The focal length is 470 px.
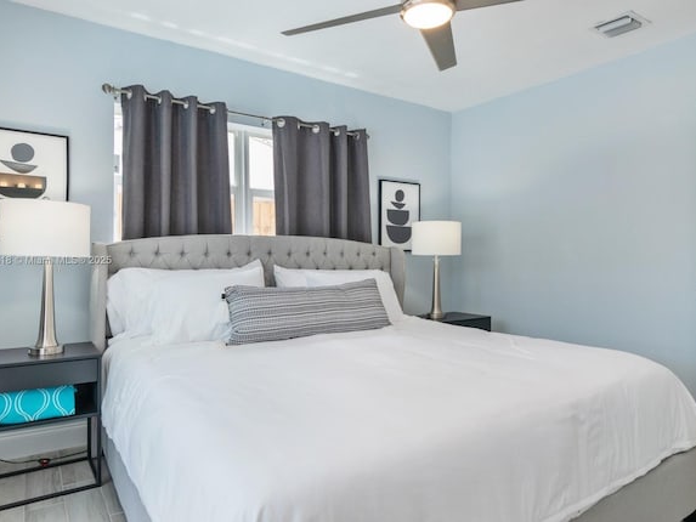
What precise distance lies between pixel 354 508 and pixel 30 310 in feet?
8.03

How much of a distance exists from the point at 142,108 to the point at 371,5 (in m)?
1.48

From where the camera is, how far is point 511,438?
52.0 inches

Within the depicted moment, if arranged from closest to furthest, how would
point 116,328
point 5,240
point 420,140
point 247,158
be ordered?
point 5,240, point 116,328, point 247,158, point 420,140

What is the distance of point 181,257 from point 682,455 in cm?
270

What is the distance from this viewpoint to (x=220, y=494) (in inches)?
39.2

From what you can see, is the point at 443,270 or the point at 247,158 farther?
the point at 443,270

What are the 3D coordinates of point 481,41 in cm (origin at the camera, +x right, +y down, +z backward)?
(88, -144, -308)

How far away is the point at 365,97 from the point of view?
13.0 feet

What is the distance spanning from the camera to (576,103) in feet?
11.9

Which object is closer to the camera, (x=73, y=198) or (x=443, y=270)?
(x=73, y=198)

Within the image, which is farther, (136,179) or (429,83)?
(429,83)

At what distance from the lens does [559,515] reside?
1369mm

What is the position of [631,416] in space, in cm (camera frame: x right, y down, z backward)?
(102, 56, -169)

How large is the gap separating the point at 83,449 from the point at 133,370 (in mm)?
1259

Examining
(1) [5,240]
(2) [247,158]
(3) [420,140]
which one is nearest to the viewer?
(1) [5,240]

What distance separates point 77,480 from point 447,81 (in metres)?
3.67

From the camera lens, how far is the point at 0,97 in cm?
256

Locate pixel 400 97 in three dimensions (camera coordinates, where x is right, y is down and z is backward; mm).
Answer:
(462, -1446, -4148)

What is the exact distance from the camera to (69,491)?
2.23 metres

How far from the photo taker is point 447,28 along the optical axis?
215cm

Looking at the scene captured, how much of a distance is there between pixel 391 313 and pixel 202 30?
218 centimetres

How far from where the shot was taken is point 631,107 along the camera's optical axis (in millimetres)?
3292
